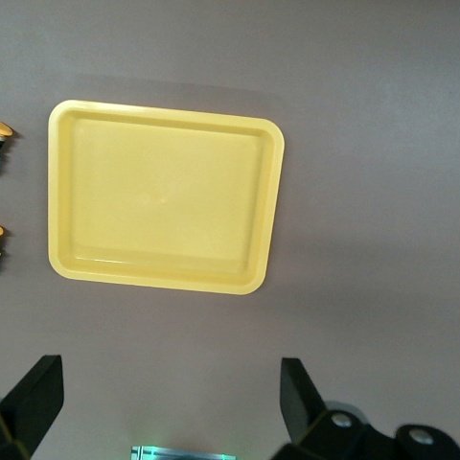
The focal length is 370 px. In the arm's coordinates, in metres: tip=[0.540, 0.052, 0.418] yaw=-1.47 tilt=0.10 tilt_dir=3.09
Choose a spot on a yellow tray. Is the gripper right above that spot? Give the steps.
Yellow tray: pixel (163, 194)
Going straight down, the gripper lands at: (195, 212)
Gap right in the image ≈ -0.048 m
Gap up in the image ≈ 0.028 m
Image right, in the arm's axes = (cos(yaw), sin(yaw)) = (cos(-1.47), sin(-1.47)) = (0.101, -0.995)
Image up, in the arm's axes = (-sin(yaw), cos(yaw)) = (0.995, 0.101)
Move = gap right * image right + gap up * image up = -0.048 * (0.101, -0.995) + 0.028 * (0.995, 0.101) = (0.023, 0.051) m
Target = tip + move = (0.540, 0.052) + (0.023, 0.051) = (0.563, 0.103) m
Distance to move = sqrt(0.023^2 + 0.051^2) = 0.056 m
Lined up (within 0.02 m)? 0.056 >= 0.02, so no
